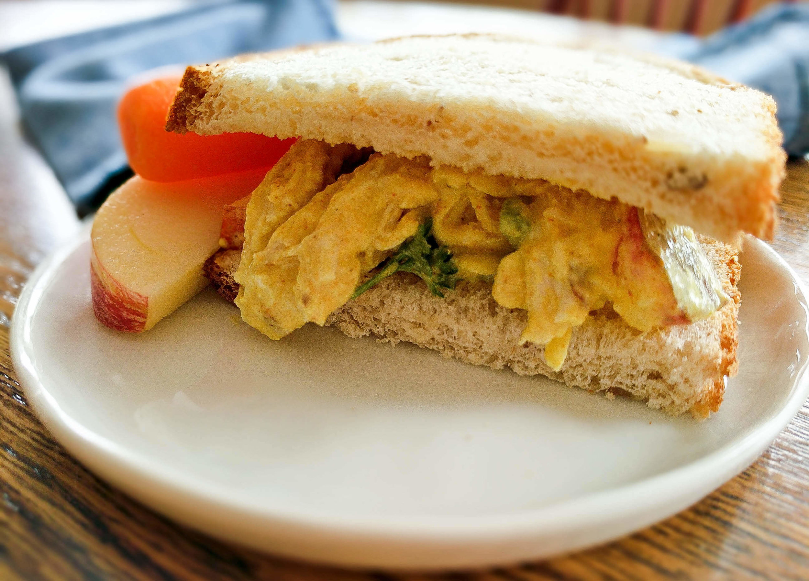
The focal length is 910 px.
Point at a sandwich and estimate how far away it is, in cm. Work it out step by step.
Location: (501, 205)
Opposite edges: (166, 127), (768, 239)
Size in pixels = √((768 - 166)² + (239 - 127)²) = 612 px
Real size ≈ 12.1 cm
Distance from the camera = focal length × real size / size in pixels = 910 × 12.1 / 612 = 18.0 cm
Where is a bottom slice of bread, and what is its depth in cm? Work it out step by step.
Location: (590, 351)
Opposite edges: (214, 282), (735, 363)
Size in pixels = √((735 - 214)² + (363 - 282)²) = 527 px
Real size ≈ 10.5 cm
Distance from the camera = focal length × real size / size in pixels = 910 × 10.5 / 527 = 18.1 cm
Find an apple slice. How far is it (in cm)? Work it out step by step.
Location: (157, 245)
Opposite edges: (95, 316), (262, 169)
Size in pixels = √((262 - 95)² + (316 - 169)²) = 222 px
Real size ≈ 4.9 cm
Distance from the camera = focal length × real size / size in pixels = 910 × 4.9 / 222 = 20.1 cm
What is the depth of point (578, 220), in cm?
17.5
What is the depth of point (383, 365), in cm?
18.7
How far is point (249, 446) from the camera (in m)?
0.16
